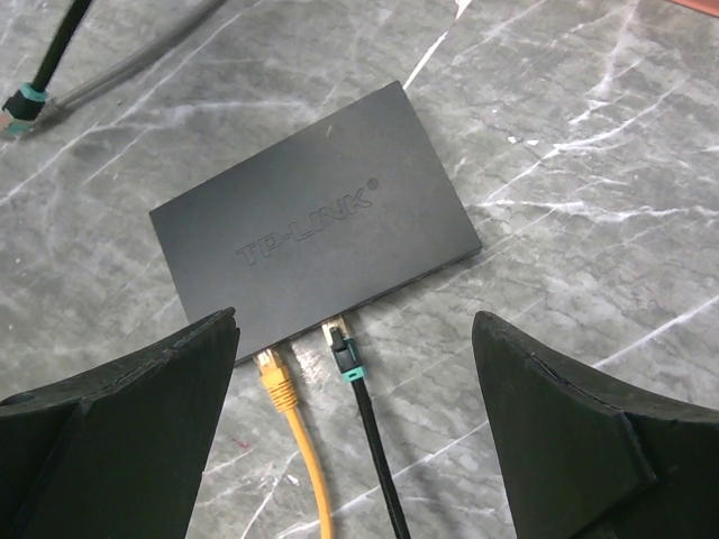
Q1. Compute the real length of the black box. In centimeters, please.
A1. ~15.7 cm

Q2. Set the gripper width for the black box: how wide is it? In centimeters, please.
A2. ~9.9 cm

Q3. How far is the black box from me, looking through this camera? In centimeters, please.
A3. ~23.2 cm

